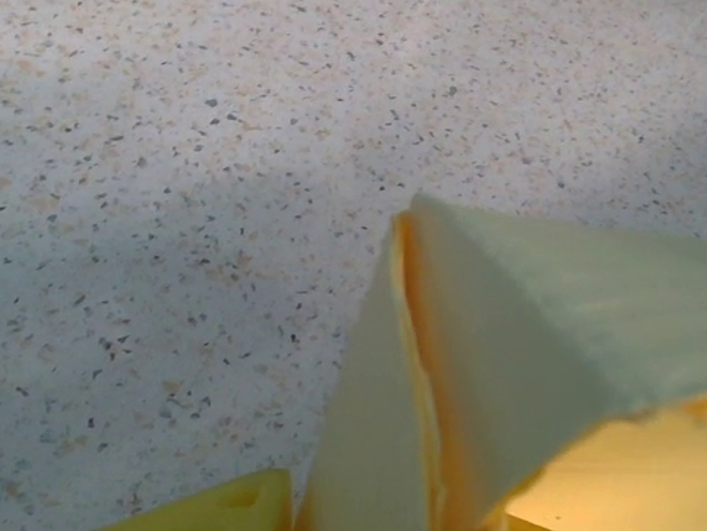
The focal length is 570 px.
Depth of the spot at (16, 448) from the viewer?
About 11.9 centimetres from the camera.
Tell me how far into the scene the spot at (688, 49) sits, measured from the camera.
About 36.8 centimetres from the camera.
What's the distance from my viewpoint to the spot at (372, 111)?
It's roughly 22.7 centimetres from the lens.
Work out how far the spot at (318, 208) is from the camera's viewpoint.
It's 18.9 centimetres away.
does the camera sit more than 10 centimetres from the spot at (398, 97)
Yep
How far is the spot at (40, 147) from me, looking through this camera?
Roughly 16.4 centimetres.
